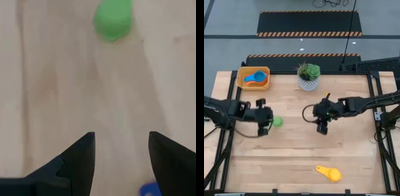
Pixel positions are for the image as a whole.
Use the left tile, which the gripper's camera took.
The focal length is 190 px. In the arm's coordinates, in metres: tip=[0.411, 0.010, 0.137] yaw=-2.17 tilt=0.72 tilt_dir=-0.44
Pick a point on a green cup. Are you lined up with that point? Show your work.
Green cup: pixel (113, 18)
Spot straight below the gripper: (125, 160)
Gap right in the image ≈ -0.010 m
Gap up in the image ≈ 0.195 m
Image right, in the arm's axes = (cos(yaw), sin(yaw)) = (cos(-2.17), sin(-2.17)) = (-0.564, -0.826)
Image up, in the arm's axes = (-sin(yaw), cos(yaw)) = (0.826, -0.564)
Move = gap right × image right + gap up × image up = -0.010 × (-0.564, -0.826) + 0.195 × (0.826, -0.564) = (0.167, -0.102) m
Target = tip + move = (0.411, 0.010) + (0.167, -0.102) = (0.578, -0.092) m
Distance to move = √(0.167² + (-0.102)²) = 0.196 m
Lined up (within 0.02 m)? 0.196 ≥ 0.02, so no
